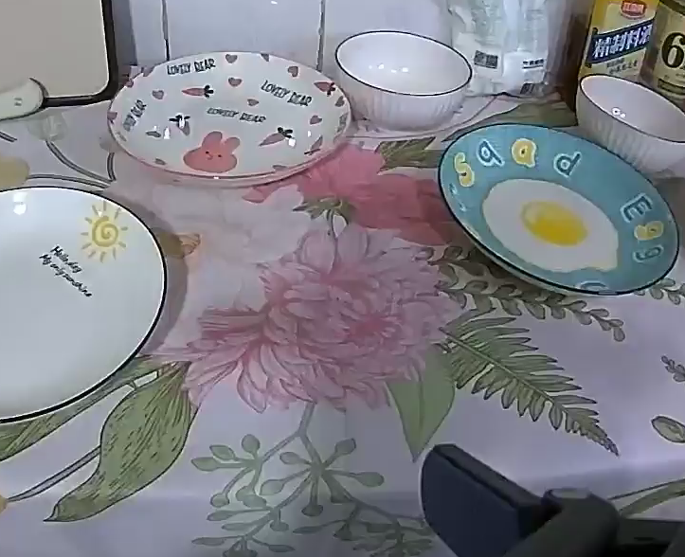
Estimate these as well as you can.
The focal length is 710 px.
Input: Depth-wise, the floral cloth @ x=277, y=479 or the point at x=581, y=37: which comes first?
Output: the floral cloth @ x=277, y=479
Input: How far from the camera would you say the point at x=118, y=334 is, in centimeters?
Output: roughly 42.4 centimeters
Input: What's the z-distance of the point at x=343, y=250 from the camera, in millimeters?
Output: roughly 505 millimeters
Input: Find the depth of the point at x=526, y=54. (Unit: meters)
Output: roughly 0.654 meters
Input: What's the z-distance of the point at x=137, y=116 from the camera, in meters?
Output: roughly 0.575 meters
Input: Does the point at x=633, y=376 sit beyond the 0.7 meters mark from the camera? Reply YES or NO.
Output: NO
